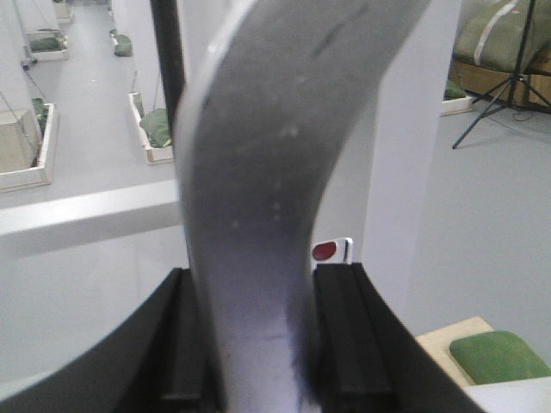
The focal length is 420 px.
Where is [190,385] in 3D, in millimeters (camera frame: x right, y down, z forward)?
(-13, 35, 76)

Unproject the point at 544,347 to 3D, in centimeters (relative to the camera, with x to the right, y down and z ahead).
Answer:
(80.3, 46.2, 123.1)

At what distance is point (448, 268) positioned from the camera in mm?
1562

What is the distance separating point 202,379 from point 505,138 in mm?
2789

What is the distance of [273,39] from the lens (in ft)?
0.20

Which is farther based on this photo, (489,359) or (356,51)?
(489,359)

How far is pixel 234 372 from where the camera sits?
0.278ft

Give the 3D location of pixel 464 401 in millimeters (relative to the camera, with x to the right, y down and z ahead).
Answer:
(30, 33, 65)

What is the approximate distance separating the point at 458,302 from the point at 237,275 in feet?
5.03

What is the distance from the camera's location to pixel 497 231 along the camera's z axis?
1719 mm

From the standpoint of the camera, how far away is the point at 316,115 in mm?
68

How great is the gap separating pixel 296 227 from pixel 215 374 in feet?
0.11

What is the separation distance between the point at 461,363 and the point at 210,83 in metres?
1.31

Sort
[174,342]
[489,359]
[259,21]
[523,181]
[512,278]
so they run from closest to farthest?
[259,21] → [174,342] → [489,359] → [512,278] → [523,181]

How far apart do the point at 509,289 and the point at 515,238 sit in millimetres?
315

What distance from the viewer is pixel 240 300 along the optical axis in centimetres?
8.1

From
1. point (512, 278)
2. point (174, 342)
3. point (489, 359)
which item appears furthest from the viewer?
point (512, 278)

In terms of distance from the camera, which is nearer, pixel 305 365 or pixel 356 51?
pixel 356 51

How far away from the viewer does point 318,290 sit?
0.09 metres

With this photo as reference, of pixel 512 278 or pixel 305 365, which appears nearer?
pixel 305 365

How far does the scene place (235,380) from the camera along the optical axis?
86 mm

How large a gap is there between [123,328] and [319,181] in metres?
0.05

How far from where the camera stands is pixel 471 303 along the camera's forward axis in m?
1.41
